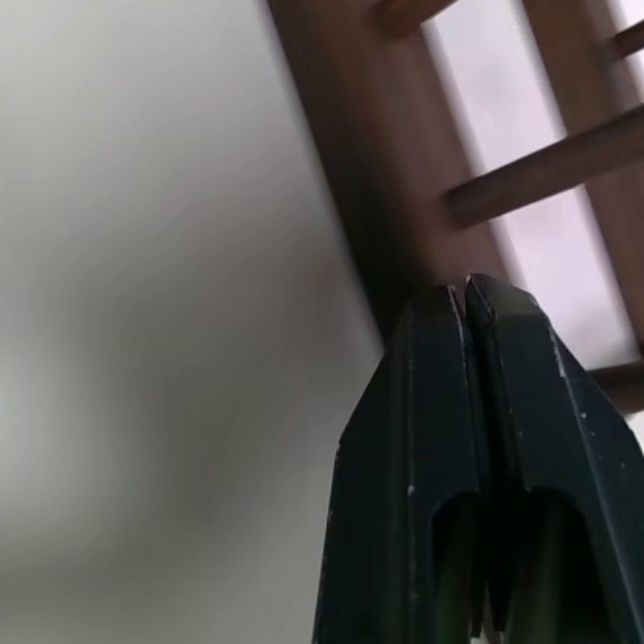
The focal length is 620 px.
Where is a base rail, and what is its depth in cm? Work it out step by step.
Location: (329, 76)
Edge pixels: (304, 112), (434, 68)
Size in pixels = √((434 − 304)² + (112 − 68)²) = 137 px
Physical size ≈ 2.6 cm
Distance = focal length × physical size / size in pixels = 620 × 2.6 / 137 = 11.8 cm
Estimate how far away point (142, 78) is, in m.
0.10
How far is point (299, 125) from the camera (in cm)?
11.9
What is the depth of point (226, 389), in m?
0.10
